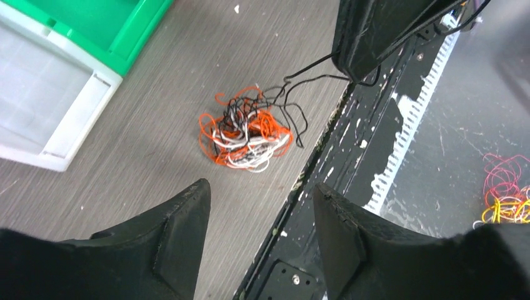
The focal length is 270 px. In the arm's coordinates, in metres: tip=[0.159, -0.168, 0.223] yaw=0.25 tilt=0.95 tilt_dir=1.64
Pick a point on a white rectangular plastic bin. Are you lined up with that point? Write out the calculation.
White rectangular plastic bin: at (57, 84)
Where the gripper would land, going straight down: (224, 174)
Offset right in the picture ≈ -0.192 m
Offset up in the picture ≈ 0.106 m
Picture right, in the arm's axes = (cos(yaw), sin(yaw)) = (cos(0.25), sin(0.25)) = (0.969, 0.247)
Picture up, in the arm's axes = (-sin(yaw), cos(yaw)) = (-0.247, 0.969)
Move = offset right * picture right + offset up * picture up = -0.192 * (0.969, 0.247) + 0.106 * (-0.247, 0.969) = (-0.212, 0.055) m
Goal = tip + move = (0.159, -0.168) + (-0.212, 0.055) = (-0.053, -0.113) m
Length of the move = sqrt((-0.212)^2 + 0.055^2) = 0.219 m
Lined up (within 0.02 m)? 0.219 >= 0.02, so no
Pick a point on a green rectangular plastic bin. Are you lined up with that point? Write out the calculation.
Green rectangular plastic bin: at (109, 26)
Where the gripper would land, going straight down: (224, 174)
Offset right in the picture ≈ -0.139 m
Offset up in the picture ≈ 0.179 m
Picture right, in the arm's axes = (cos(yaw), sin(yaw)) = (cos(0.25), sin(0.25)) = (0.969, 0.247)
Picture up, in the arm's axes = (-sin(yaw), cos(yaw)) = (-0.247, 0.969)
Move = offset right * picture right + offset up * picture up = -0.139 * (0.969, 0.247) + 0.179 * (-0.247, 0.969) = (-0.179, 0.139) m
Goal = tip + move = (0.159, -0.168) + (-0.179, 0.139) = (-0.020, -0.029) m
Length of the move = sqrt((-0.179)^2 + 0.139^2) = 0.227 m
Lined up (within 0.02 m)? 0.227 >= 0.02, so no
